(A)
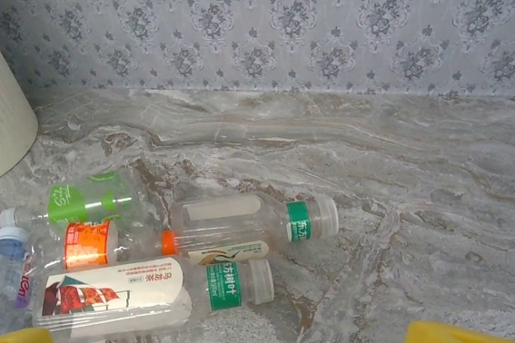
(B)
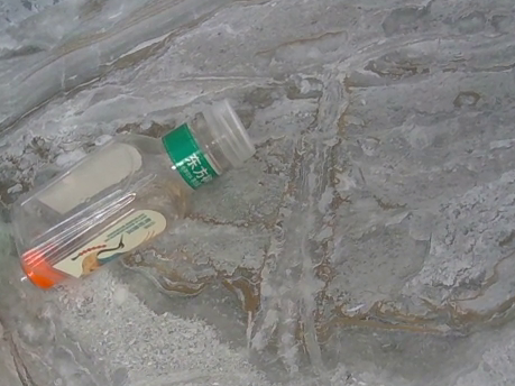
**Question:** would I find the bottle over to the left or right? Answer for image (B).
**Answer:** left

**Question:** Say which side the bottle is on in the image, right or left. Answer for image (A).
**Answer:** left

